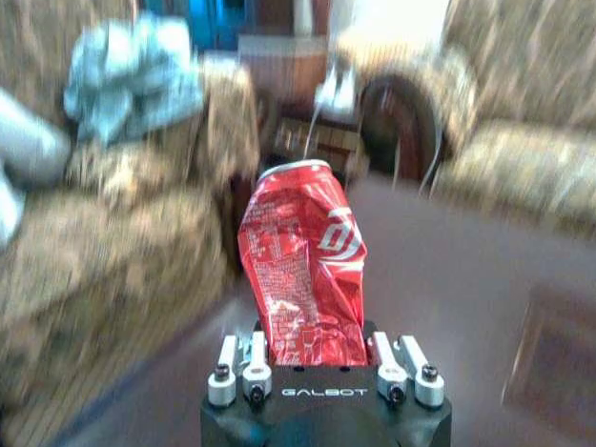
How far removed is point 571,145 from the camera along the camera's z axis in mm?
1135

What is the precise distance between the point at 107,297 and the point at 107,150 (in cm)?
39.0

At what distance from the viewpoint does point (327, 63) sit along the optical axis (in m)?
1.685

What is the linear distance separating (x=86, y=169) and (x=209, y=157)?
0.358m

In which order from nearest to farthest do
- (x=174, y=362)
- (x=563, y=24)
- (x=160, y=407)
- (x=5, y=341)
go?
1. (x=160, y=407)
2. (x=174, y=362)
3. (x=5, y=341)
4. (x=563, y=24)

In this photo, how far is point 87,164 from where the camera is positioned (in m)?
0.905

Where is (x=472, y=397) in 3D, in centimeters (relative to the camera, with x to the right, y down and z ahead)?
(19.5, 14.6, 33.9)

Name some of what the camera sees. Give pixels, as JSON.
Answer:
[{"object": "can", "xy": [300, 267]}]

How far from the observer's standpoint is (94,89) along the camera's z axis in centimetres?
91.4

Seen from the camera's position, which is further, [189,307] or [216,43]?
[216,43]

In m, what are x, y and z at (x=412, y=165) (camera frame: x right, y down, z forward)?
(0.430, -0.164, 1.158)

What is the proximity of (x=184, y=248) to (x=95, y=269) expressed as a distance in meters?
0.202

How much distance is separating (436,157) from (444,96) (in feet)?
0.609

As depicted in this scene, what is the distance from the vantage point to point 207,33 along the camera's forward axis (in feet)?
7.702

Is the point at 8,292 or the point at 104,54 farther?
the point at 104,54

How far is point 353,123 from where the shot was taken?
4.442ft

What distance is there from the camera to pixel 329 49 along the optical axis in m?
1.684

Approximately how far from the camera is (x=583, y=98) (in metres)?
1.236
